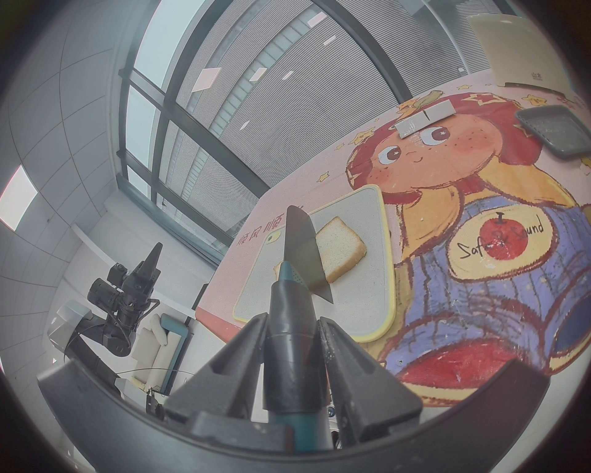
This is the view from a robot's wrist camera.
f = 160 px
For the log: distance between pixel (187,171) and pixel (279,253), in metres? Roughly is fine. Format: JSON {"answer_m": 2.10}
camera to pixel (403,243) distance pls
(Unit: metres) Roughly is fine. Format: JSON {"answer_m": 0.13}
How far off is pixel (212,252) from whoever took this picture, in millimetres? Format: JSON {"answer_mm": 2974}
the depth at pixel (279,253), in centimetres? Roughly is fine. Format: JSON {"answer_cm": 27}
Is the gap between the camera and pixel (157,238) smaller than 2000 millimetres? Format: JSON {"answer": false}
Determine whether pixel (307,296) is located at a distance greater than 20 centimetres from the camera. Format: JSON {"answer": false}
